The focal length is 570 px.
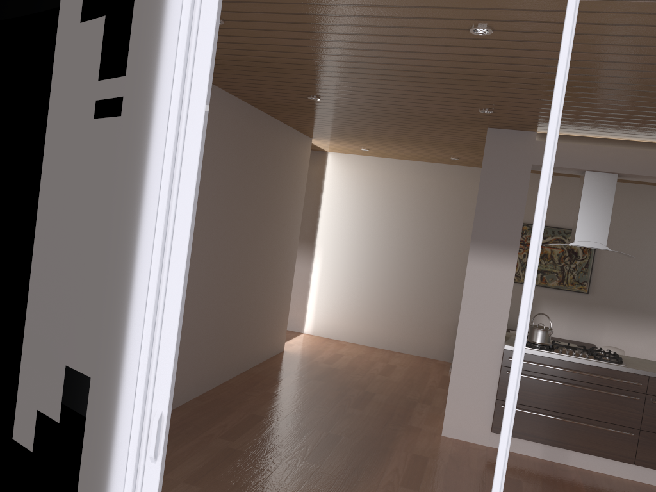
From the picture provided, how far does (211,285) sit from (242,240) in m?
0.66

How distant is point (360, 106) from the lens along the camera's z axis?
4682 millimetres

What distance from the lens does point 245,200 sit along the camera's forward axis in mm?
5499

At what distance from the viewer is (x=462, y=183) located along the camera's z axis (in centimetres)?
777

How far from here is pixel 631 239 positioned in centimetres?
719

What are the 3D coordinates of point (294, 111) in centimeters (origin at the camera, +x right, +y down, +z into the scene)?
(-32, -126, 535)

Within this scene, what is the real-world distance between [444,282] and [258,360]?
2.89 metres

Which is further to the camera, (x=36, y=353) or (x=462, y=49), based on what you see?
(x=462, y=49)

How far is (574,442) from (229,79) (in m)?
3.98

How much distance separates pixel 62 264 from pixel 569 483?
4.06 m

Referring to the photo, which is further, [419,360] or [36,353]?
[419,360]

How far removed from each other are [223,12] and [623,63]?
1976mm

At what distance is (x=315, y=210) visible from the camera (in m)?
8.36

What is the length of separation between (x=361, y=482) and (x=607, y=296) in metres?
4.87

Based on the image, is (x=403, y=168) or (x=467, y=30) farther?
(x=403, y=168)

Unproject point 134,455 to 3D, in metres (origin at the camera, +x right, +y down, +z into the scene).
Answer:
(-0.63, 0.69, 1.86)

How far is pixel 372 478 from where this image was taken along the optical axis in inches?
156

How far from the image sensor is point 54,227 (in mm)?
1932

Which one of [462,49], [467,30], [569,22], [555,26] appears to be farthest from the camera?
[462,49]

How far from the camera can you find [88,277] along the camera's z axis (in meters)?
1.90

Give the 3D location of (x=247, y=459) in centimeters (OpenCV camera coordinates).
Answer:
(-57, 150, 399)

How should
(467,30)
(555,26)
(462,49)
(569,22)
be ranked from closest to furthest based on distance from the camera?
(569,22) → (555,26) → (467,30) → (462,49)

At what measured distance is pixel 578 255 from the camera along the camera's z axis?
7.35 metres
